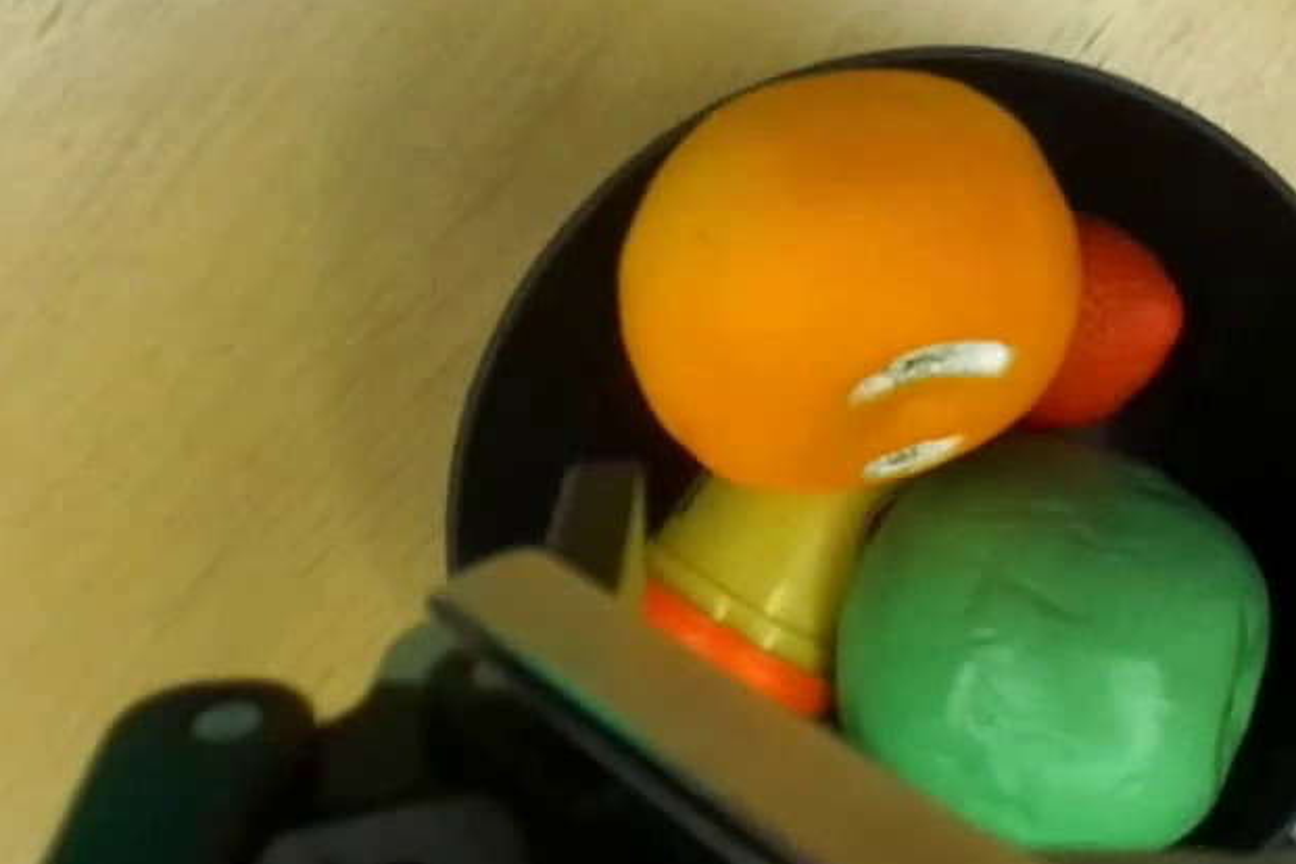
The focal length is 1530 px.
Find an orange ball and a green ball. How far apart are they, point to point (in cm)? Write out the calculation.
Orange ball: pixel (846, 253), depth ≈ 22.1 cm
Green ball: pixel (1067, 648), depth ≈ 26.1 cm
Gap across the image ≈ 7.7 cm
Depth gap = 26.1 − 22.1 = 4.0 cm
Total distance = √(gap across the image² + depth gap²) = √(7.7² + 4.0²) = 8.7 cm
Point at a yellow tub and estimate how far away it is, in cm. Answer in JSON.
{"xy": [777, 556], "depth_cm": 28.9}
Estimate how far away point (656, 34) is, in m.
0.321
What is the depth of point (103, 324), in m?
0.329
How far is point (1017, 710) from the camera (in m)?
0.262
